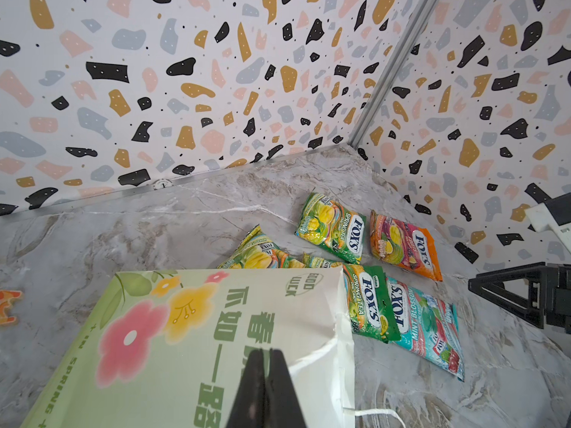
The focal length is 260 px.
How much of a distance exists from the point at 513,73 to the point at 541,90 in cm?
6.1

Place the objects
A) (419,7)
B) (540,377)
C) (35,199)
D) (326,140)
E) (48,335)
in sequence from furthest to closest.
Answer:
(326,140) → (419,7) → (540,377) → (35,199) → (48,335)

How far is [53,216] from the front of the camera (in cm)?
40.7

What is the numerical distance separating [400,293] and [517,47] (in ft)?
1.727

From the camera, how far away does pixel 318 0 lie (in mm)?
486

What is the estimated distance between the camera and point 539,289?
1.014 feet

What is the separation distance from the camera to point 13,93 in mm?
316

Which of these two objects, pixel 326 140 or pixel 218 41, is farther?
pixel 326 140

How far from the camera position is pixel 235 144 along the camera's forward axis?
605 millimetres

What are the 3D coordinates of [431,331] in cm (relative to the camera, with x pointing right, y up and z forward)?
(25.1, -19.2, 45.2)

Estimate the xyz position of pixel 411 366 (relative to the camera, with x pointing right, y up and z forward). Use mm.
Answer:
(211, -242, 437)

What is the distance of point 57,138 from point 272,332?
45.2 cm

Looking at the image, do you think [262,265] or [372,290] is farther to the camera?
[372,290]

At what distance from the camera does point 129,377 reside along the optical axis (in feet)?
0.503

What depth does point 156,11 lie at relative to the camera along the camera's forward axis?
0.354 metres

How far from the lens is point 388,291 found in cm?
49.0

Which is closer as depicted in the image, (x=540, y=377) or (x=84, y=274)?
(x=84, y=274)

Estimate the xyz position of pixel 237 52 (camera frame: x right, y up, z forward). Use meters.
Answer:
(-0.088, 0.269, 0.460)

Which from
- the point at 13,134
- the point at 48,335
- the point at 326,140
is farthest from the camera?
the point at 326,140

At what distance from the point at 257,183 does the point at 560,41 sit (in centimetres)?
62.8

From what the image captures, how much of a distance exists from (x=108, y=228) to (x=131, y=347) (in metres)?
0.327

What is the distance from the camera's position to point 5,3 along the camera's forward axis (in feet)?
0.881

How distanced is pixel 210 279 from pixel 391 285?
0.402 meters
